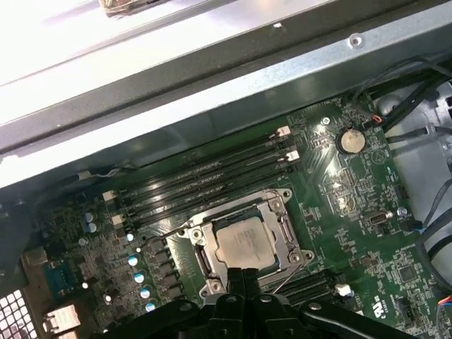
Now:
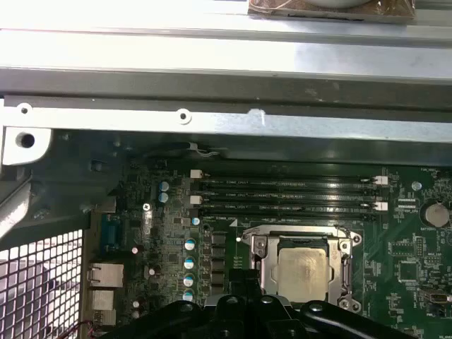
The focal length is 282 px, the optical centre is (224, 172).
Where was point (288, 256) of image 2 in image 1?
[227, 235]
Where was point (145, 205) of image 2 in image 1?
[80, 241]
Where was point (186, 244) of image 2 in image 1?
[130, 261]
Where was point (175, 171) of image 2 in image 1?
[95, 198]
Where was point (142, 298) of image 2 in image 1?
[113, 322]
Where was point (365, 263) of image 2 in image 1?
[303, 212]
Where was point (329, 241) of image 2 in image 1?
[259, 206]
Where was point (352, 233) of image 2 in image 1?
[279, 190]
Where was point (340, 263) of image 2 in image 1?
[277, 223]
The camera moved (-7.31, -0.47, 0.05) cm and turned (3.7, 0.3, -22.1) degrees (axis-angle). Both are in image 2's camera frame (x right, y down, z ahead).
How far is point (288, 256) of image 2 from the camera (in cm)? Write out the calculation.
Match in image 1: (227, 235)
Lens distortion: small
Without the rotation = (227, 235) rotated by (-3.7, -0.3, 22.1) degrees = (198, 250)
Disparity in x = 198 - 288 = -90 px
Pixels from centre = 198 - 224 = -26 px
Depth = (focal length * move right - pixels from centre * move ahead) / disparity = (282 * (-7.31) - (-26) * 0.05) / (-90) = (-2061.42 - (-1.3)) / (-90) = -2060.12 / (-90) = 22.9 cm
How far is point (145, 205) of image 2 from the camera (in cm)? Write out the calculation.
Match in image 1: (80, 241)
Lens distortion: small
Without the rotation = (80, 241) rotated by (-3.7, -0.3, 22.1) degrees = (57, 199)
Disparity in x = 57 - 145 = -88 px
Pixels from centre = 57 - 224 = -167 px
Depth = (focal length * move right - pixels from centre * move ahead) / disparity = (282 * (-7.31) - (-167) * 0.05) / (-88) = (-2061.42 - (-8.35)) / (-88) = -2053.07 / (-88) = 23.3 cm
